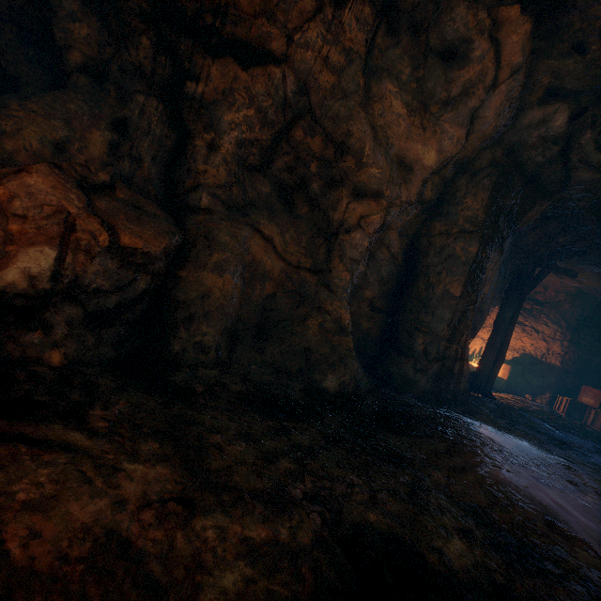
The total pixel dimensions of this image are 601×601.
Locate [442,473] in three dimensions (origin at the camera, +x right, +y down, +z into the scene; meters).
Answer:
(1.10, 1.34, 2.32)

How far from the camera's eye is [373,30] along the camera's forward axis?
3.68 metres

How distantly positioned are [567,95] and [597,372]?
36.7 feet

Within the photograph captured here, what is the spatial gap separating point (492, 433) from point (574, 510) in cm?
131

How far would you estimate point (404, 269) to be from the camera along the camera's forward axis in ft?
20.0

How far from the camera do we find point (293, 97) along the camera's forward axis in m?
3.63

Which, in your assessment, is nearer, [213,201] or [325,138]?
[213,201]

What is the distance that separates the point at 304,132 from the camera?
12.6 ft

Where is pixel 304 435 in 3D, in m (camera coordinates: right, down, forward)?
(0.03, 0.98, 2.19)

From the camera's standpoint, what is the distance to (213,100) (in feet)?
11.4

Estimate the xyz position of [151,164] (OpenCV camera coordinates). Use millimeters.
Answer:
(-1731, -1578, 3494)

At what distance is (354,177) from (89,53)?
349cm

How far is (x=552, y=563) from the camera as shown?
5.63ft

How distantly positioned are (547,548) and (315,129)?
4.38 metres

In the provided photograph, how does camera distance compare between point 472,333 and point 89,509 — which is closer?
point 89,509

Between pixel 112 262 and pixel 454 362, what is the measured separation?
5.61m

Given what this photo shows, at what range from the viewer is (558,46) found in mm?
3889

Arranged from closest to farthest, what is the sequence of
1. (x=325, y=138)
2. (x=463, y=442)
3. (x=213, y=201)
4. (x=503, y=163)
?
1. (x=463, y=442)
2. (x=213, y=201)
3. (x=325, y=138)
4. (x=503, y=163)

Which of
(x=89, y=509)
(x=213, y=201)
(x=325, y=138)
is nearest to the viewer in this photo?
(x=89, y=509)

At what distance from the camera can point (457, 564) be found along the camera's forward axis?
57.6 inches

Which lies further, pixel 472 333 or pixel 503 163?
pixel 472 333

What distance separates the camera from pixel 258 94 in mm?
3445

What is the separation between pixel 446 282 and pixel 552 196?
2.89m
